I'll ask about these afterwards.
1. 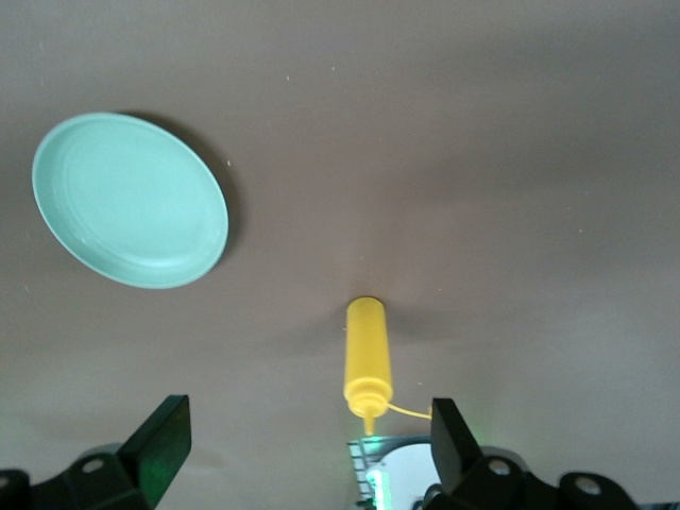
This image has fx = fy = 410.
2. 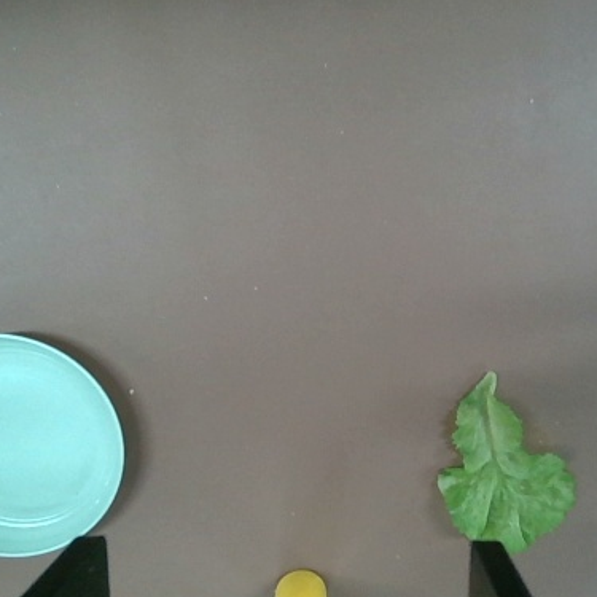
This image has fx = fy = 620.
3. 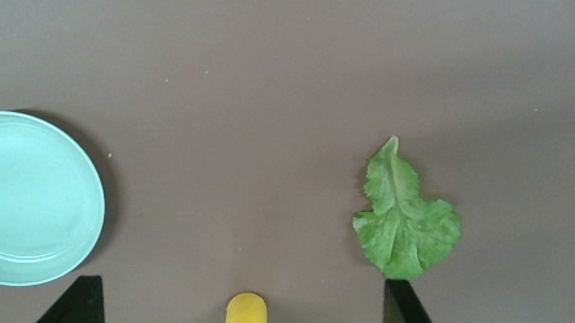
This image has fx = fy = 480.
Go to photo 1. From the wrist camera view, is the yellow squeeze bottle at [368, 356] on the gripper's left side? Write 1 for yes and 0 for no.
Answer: 0
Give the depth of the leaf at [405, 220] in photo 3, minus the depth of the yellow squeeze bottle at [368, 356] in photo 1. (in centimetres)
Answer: 11.7 cm
